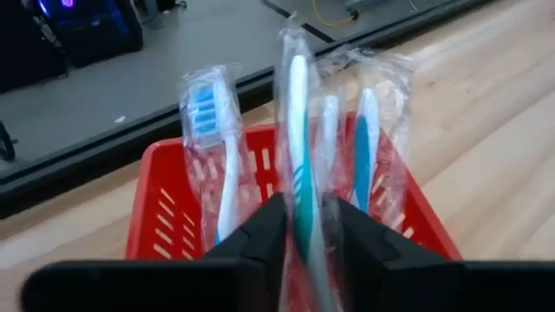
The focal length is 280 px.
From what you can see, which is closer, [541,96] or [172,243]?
[172,243]

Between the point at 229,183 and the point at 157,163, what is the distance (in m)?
0.042

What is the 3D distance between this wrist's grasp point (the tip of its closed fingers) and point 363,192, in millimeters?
25

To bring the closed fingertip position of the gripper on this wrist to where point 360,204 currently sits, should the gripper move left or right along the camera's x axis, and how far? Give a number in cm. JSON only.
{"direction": "right", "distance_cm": 2.2}

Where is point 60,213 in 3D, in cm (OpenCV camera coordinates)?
(-13.8, 3.4, 17.4)

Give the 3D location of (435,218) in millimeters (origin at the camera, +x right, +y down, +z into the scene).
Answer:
(57, 22, 101)

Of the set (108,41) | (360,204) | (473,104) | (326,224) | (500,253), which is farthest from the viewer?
(108,41)

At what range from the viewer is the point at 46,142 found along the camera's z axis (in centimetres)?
138.9

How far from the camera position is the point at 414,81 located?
25.4cm

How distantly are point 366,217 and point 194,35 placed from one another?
2348 millimetres

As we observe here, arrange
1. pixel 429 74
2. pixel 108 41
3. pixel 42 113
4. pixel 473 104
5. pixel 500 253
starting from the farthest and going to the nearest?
pixel 108 41, pixel 42 113, pixel 429 74, pixel 473 104, pixel 500 253

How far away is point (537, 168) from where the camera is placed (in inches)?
7.34

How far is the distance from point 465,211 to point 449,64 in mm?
170

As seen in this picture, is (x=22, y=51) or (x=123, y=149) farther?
(x=22, y=51)

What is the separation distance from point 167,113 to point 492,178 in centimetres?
22.8

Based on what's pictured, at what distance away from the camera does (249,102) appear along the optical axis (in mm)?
233

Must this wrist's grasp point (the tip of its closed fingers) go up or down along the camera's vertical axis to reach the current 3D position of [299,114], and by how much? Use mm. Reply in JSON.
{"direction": "up", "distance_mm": 36}

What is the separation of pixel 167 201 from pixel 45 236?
97 millimetres

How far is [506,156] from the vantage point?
19.4cm

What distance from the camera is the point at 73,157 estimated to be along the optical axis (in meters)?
0.181

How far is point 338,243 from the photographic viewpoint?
83 mm

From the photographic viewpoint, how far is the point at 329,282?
88 millimetres

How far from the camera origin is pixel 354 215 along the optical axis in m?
0.082

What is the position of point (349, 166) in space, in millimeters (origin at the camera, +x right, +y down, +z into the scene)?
(30, 3, 121)

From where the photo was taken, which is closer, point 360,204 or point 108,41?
point 360,204

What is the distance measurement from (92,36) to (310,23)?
5.082ft

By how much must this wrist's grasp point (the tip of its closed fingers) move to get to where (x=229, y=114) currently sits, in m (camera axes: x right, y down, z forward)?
(-0.032, -0.038, 0.011)
